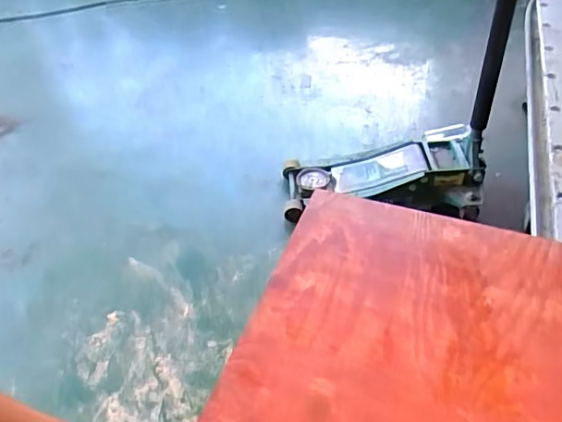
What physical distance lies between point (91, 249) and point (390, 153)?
98.6 centimetres

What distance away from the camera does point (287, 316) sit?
677mm

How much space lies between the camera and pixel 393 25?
2742 millimetres

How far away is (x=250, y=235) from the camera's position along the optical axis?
1.600 m

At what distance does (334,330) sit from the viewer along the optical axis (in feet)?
2.156

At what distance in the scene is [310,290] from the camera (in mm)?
711

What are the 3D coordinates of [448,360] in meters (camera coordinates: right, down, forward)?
(0.203, 0.181, 0.622)

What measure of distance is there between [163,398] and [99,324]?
0.303 m

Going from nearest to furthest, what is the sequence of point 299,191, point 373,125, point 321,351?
point 321,351
point 299,191
point 373,125

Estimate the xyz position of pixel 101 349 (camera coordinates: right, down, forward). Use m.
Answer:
(-0.458, 0.353, 1.314)

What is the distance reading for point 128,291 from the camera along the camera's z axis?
4.732 feet

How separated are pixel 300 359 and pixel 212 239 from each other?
0.982 m

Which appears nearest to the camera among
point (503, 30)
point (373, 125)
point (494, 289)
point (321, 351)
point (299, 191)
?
point (321, 351)

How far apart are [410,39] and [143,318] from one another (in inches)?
79.08

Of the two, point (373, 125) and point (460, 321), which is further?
point (373, 125)

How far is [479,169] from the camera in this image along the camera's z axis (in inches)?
62.27

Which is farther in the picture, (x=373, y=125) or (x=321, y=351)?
(x=373, y=125)

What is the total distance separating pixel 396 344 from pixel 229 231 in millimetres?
1020

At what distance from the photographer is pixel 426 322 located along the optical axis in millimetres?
660

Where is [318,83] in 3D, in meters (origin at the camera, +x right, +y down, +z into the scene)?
(0.168, -0.568, 2.340)

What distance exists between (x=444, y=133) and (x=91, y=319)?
134.8 centimetres

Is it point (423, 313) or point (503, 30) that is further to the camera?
point (503, 30)

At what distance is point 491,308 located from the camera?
2.215 ft
